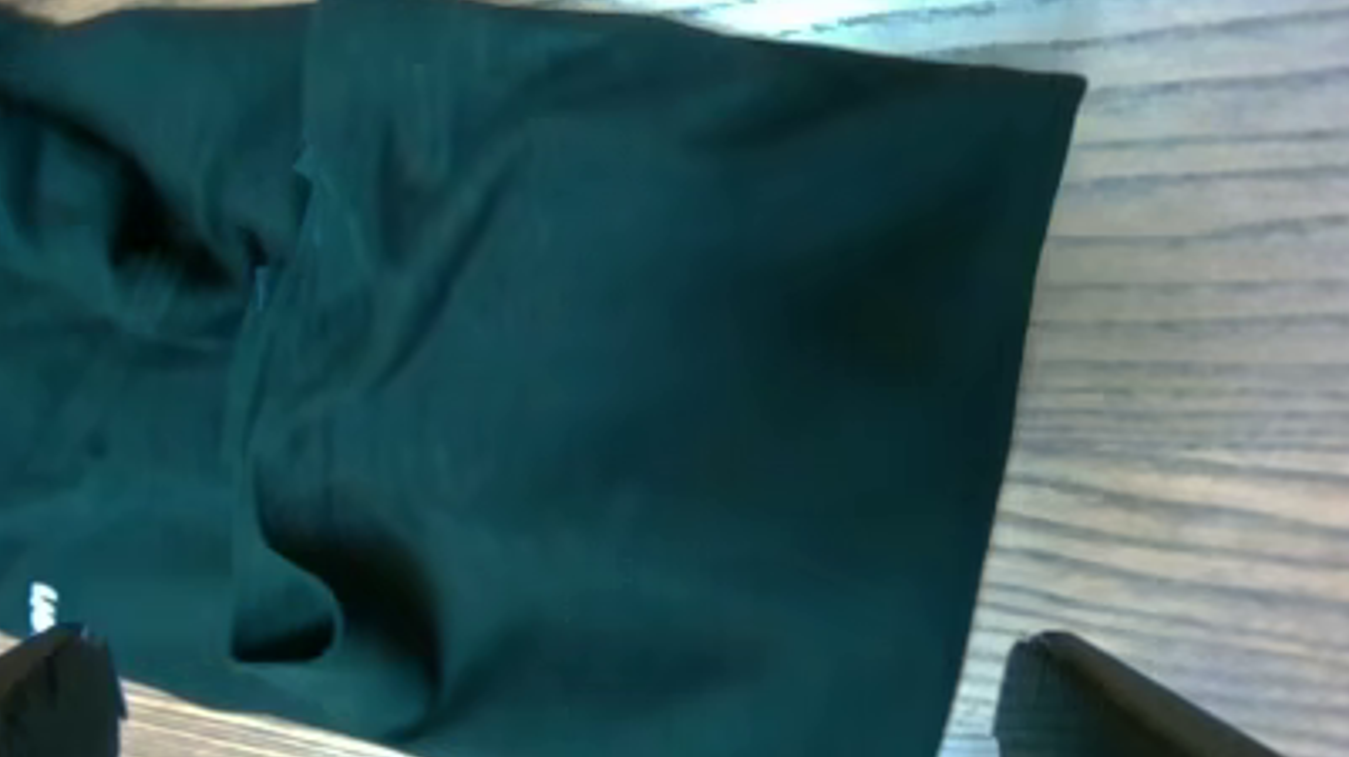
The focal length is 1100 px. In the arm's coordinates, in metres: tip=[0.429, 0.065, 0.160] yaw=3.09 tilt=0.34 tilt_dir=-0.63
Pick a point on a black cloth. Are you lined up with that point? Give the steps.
Black cloth: pixel (502, 328)
Where the gripper would land: (757, 288)
Gap right in the image ≈ -0.056 m
Gap up in the image ≈ -0.013 m
Image right, in the arm's axes = (cos(yaw), sin(yaw)) = (cos(3.09), sin(3.09)) = (-0.999, 0.052)
Image up, in the arm's axes = (-sin(yaw), cos(yaw)) = (-0.052, -0.999)
Move = gap right × image right + gap up × image up = -0.056 × (-0.999, 0.052) + (-0.013) × (-0.052, -0.999) = (0.057, 0.010) m
New position = tip + move = (0.429, 0.065) + (0.057, 0.010) = (0.486, 0.075) m
Distance to move = √(0.057² + 0.010²) = 0.058 m
Lined up (within 0.02 m)? 0.058 ≥ 0.02, so no
